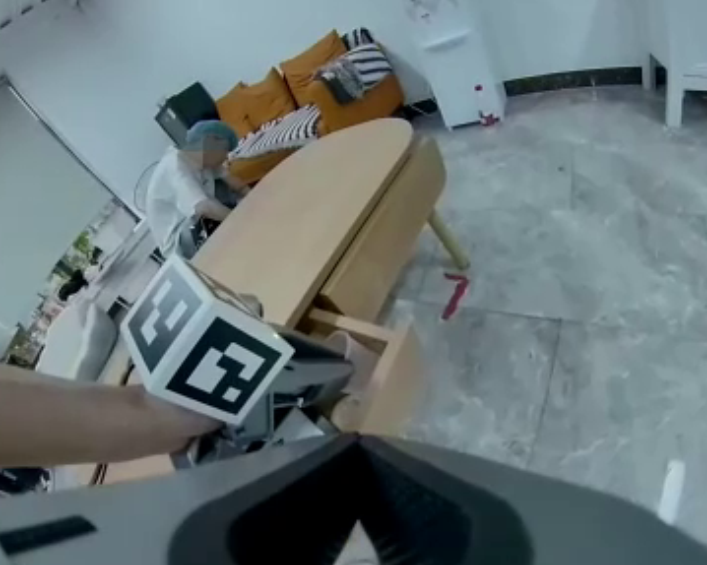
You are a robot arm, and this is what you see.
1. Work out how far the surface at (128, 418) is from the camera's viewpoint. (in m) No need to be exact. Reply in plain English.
0.15 meters from the camera.
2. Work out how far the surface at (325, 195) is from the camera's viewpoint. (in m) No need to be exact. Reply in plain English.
0.52 meters from the camera.
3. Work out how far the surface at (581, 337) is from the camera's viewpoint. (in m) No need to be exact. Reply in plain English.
0.54 meters from the camera.
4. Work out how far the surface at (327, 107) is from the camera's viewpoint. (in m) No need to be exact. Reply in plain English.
1.26 meters from the camera.
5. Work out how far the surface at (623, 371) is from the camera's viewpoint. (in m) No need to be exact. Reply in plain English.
0.46 meters from the camera.
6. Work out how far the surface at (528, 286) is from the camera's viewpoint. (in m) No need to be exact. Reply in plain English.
0.69 meters from the camera.
